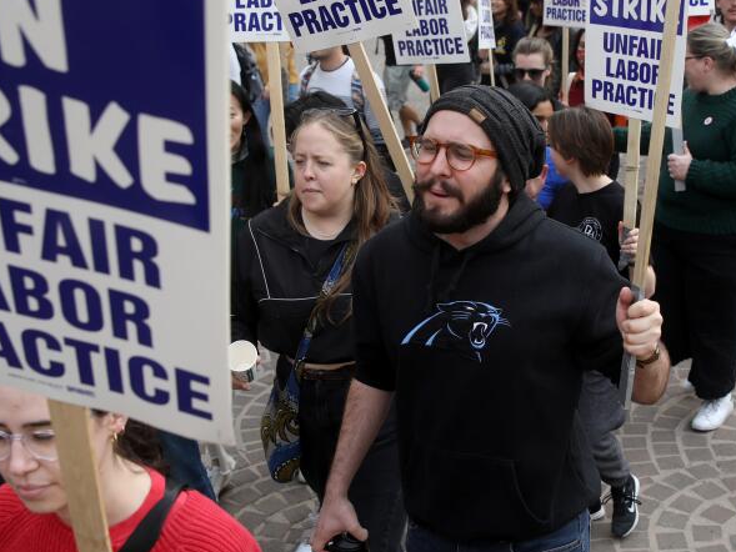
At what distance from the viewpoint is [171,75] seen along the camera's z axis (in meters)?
1.31

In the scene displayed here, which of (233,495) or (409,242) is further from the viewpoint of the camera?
(233,495)

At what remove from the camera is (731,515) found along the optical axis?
4564 mm

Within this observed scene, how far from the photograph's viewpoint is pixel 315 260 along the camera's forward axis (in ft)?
11.5

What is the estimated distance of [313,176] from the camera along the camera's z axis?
339cm

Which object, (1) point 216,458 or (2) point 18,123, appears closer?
(2) point 18,123

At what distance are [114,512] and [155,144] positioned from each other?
2.85ft

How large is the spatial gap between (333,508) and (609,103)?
234cm

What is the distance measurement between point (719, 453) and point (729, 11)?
3.36 meters

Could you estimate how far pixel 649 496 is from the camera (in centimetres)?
478

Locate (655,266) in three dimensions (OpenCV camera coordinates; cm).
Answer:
(156, -5, 523)

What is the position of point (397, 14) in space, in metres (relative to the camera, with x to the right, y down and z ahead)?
(0.12, -1.01, 3.77)

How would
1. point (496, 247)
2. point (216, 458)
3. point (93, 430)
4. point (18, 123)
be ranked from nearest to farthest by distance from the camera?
point (18, 123)
point (93, 430)
point (496, 247)
point (216, 458)

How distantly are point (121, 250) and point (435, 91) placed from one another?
160 inches

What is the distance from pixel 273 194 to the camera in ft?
20.4

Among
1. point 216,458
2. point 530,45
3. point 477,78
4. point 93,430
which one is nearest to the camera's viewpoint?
point 93,430

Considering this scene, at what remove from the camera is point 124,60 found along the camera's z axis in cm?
132

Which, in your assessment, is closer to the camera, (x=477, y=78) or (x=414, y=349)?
(x=414, y=349)

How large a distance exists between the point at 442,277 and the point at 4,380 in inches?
50.0

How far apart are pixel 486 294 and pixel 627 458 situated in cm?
299

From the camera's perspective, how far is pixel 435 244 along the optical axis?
8.72 feet

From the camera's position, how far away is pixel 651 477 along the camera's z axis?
16.2 feet

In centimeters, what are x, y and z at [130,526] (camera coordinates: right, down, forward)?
(-45, 48, 194)
